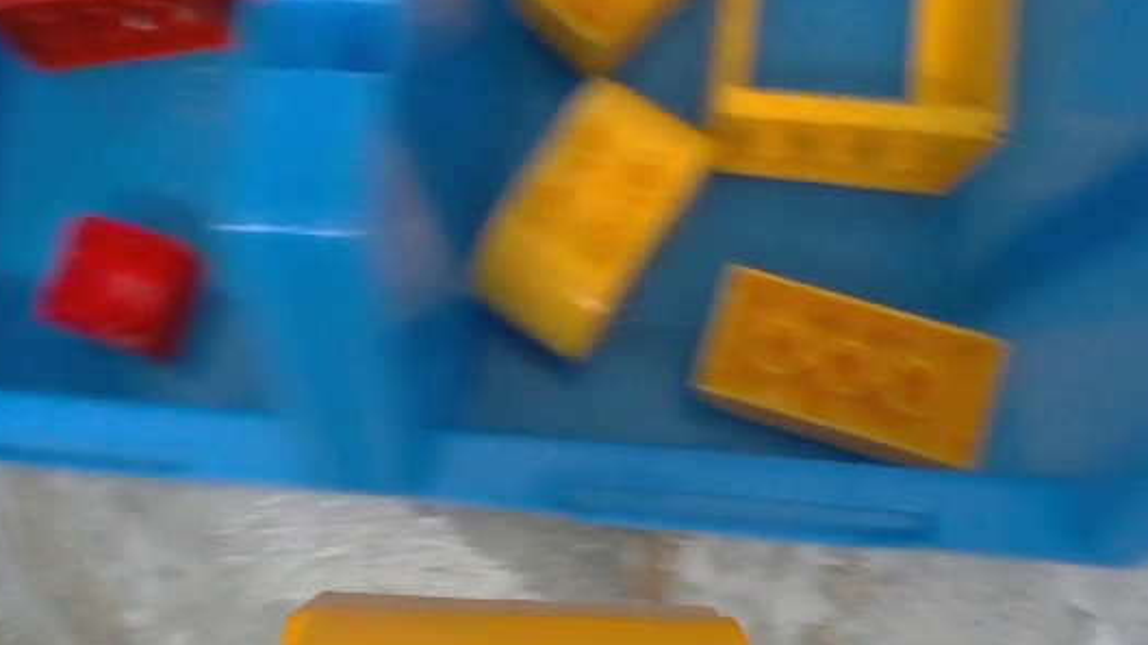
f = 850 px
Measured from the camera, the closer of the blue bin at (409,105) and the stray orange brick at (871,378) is the blue bin.
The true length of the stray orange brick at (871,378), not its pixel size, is 6.6 centimeters.
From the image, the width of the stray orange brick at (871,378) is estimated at 3.3 centimeters.
